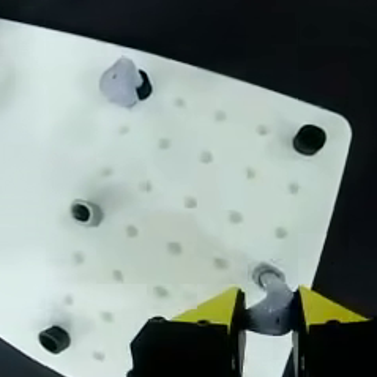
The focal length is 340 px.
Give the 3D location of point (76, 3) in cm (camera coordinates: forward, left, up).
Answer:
(17.4, 7.5, 10.8)

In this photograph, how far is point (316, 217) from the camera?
13.7cm

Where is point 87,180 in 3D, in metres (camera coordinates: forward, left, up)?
(0.149, 0.047, 0.003)

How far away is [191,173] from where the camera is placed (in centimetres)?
14.5

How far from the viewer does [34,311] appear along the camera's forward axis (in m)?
0.143

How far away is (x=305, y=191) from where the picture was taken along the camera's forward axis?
0.455 ft

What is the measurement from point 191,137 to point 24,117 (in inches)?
3.56

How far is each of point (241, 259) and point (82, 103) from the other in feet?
0.341

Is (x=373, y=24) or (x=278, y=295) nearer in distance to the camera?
(x=278, y=295)

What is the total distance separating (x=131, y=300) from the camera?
13.9 centimetres

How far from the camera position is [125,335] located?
0.449 ft

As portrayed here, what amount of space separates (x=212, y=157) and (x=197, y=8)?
0.284 feet

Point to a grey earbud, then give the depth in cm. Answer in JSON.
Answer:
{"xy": [268, 279], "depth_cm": 11.9}

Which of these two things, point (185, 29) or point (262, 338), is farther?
point (185, 29)

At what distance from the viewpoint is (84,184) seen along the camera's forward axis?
0.488 feet

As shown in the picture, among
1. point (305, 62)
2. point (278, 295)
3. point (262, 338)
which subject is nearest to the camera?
point (278, 295)

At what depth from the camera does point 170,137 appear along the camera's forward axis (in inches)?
5.82

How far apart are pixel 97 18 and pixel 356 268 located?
19.1 centimetres
